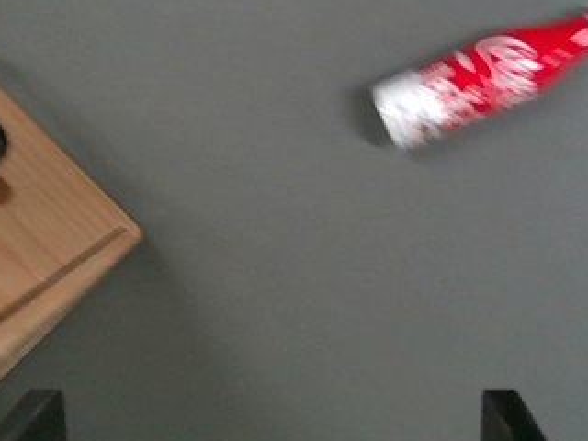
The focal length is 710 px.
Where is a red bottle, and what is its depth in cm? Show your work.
Location: (491, 76)
Edge pixels: (490, 37), (518, 104)
Size in the image = √((518 - 490)² + (104 - 37)²) = 73 px
True size ≈ 5.3 cm
Depth = focal length · true size / size in the image = 710 · 5.3 / 73 = 51.5 cm
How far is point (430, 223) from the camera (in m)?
0.592
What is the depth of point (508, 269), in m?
0.594
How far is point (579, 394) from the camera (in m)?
0.610
